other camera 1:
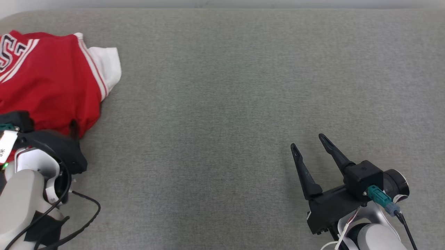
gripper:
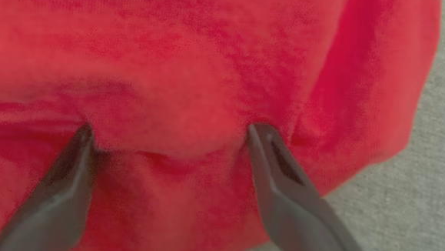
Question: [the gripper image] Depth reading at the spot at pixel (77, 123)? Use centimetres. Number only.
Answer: 9.4

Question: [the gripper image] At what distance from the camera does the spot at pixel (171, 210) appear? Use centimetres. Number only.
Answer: 9.6

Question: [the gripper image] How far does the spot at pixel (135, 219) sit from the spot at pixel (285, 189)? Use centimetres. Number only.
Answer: 4.0

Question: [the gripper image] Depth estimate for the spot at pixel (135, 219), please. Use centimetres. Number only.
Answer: 9.7

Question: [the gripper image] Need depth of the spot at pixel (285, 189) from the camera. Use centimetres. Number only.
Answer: 8.1

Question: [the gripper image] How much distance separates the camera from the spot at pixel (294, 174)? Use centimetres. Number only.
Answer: 8.6

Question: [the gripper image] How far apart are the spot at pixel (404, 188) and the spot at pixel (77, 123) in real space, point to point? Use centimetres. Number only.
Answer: 9.3

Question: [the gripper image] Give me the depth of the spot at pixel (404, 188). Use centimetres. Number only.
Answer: 11.5

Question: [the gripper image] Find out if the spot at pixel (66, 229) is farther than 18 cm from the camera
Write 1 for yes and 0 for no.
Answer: 0

